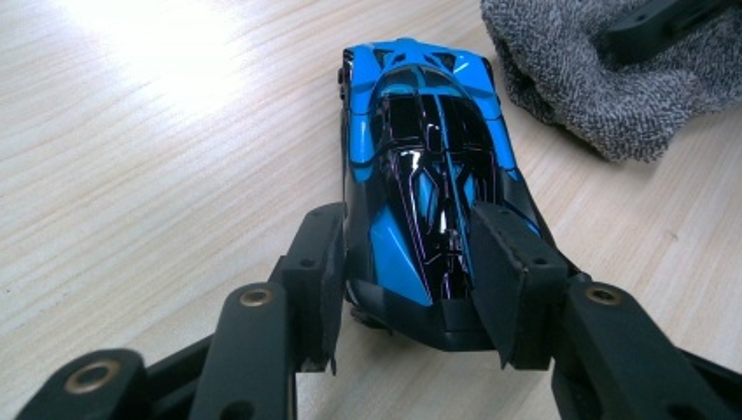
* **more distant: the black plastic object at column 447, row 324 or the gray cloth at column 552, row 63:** the gray cloth
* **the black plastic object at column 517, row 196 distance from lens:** 5.0 inches
